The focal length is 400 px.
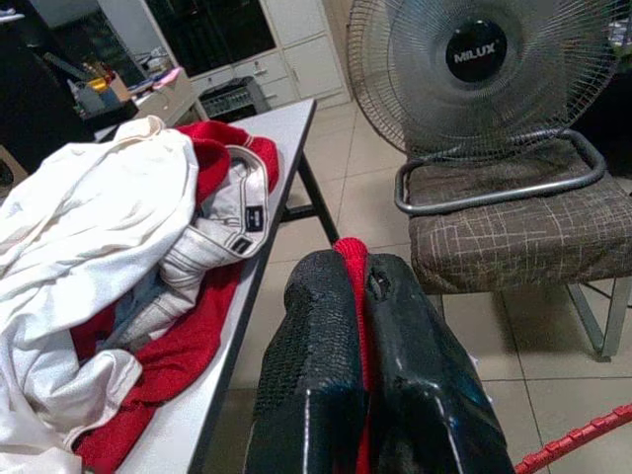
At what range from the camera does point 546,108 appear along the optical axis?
0.81 meters

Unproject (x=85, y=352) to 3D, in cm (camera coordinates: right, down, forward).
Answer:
(-22.0, 10.4, 37.3)

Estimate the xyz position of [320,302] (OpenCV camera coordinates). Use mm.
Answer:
(0, 11, 69)

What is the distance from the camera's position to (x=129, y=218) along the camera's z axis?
399 millimetres

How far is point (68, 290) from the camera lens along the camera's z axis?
34.2 centimetres

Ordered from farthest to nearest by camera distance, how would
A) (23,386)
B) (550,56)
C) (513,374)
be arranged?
(513,374), (550,56), (23,386)

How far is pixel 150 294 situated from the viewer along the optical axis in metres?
0.42

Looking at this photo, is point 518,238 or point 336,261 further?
point 518,238

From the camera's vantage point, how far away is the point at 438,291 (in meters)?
0.88

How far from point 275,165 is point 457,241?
418 mm

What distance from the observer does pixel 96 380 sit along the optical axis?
0.34 m

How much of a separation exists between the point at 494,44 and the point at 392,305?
792mm

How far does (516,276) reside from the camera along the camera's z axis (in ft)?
2.70

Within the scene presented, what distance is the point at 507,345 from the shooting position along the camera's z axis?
107.9cm

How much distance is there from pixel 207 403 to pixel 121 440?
0.07 metres

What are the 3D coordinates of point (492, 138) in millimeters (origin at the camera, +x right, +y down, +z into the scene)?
(363, -216, 869)

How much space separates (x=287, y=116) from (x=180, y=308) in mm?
505

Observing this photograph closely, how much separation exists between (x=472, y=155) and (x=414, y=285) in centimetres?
93.8

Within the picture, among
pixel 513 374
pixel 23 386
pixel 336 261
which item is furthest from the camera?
pixel 513 374

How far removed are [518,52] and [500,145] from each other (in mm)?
214

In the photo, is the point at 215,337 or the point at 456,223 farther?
the point at 456,223

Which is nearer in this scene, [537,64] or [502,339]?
[537,64]

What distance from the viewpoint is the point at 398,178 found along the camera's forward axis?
1.03 m
